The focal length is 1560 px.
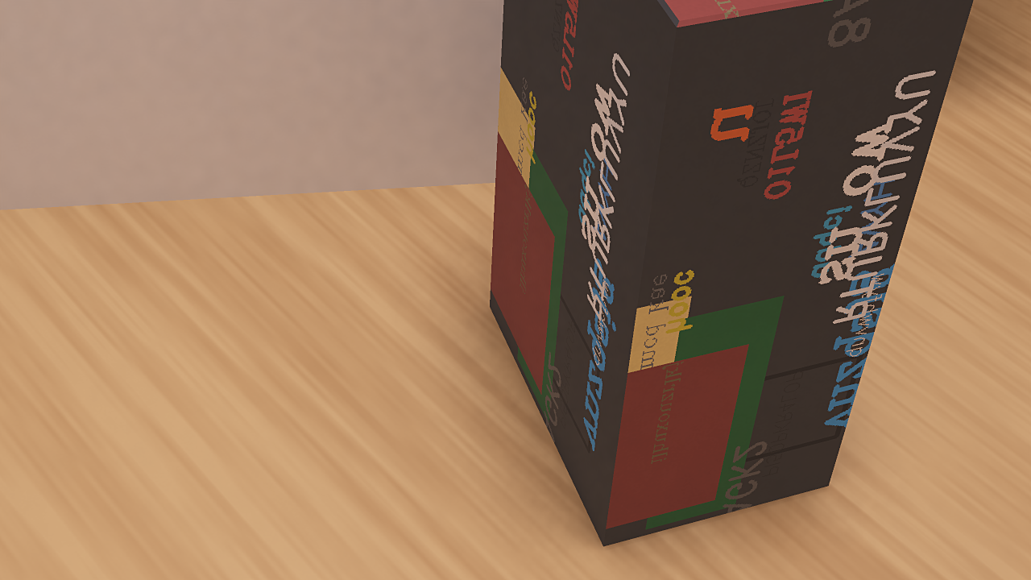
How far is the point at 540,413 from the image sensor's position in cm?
43.5

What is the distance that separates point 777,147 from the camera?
322mm

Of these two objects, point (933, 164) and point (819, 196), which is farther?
point (933, 164)

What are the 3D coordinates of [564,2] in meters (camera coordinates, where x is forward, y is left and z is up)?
(0.346, -0.011, 0.064)

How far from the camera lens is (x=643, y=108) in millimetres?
314

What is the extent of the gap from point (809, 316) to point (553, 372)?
78 mm

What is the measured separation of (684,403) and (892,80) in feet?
0.313

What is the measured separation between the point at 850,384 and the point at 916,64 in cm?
10.1

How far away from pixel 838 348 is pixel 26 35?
0.242 metres

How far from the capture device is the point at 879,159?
0.336 m

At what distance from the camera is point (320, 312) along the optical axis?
461 mm

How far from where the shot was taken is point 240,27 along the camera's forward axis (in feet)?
1.477

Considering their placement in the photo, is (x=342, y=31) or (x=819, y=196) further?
(x=342, y=31)

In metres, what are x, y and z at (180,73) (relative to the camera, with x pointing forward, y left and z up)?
(0.459, 0.098, 0.064)

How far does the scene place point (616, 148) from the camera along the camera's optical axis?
1.094ft

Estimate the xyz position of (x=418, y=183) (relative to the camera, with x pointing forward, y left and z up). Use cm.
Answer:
(50.1, 3.1, 3.4)

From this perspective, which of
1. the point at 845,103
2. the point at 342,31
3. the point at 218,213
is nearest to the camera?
the point at 845,103

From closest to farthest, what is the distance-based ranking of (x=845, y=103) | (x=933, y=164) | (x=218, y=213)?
(x=845, y=103) → (x=218, y=213) → (x=933, y=164)

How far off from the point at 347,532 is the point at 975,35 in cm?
31.5

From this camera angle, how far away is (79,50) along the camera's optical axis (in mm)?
448

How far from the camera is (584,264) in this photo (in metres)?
0.371

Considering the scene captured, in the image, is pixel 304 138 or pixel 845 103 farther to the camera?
pixel 304 138

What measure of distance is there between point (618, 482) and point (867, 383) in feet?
0.333
